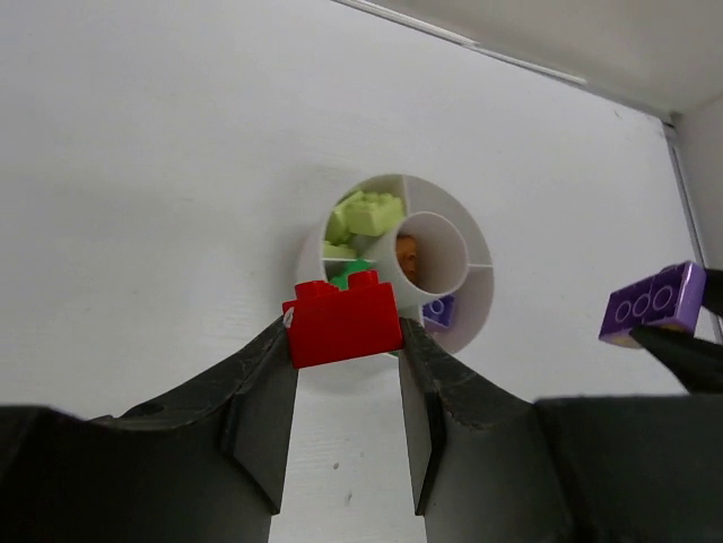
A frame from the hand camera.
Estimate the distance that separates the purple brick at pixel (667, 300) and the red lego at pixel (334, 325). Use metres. 0.174 metres
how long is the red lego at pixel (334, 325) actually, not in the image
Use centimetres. 3.1 centimetres
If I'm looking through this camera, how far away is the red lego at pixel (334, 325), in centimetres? 12.5 centimetres
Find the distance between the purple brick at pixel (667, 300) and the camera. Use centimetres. 20.9 centimetres
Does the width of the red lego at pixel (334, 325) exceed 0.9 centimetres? Yes
